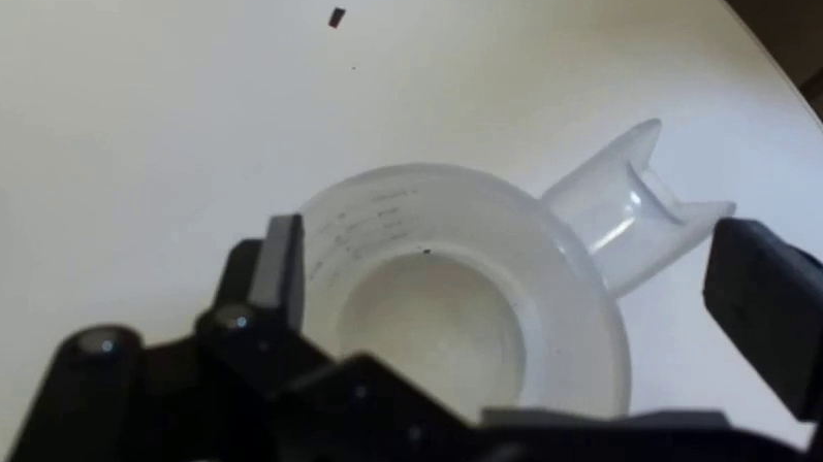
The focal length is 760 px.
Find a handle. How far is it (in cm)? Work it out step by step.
Location: (619, 225)
Opposite edges: (599, 151), (678, 258)
Span in the image = √((678 - 599)² + (258 - 151)²) = 133 px
Physical span ≈ 4.0 cm
Depth = focal length × physical span / span in the image = 760 × 4.0 / 133 = 22.9 cm
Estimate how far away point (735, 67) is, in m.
0.245
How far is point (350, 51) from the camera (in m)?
0.269
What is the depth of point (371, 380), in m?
0.096
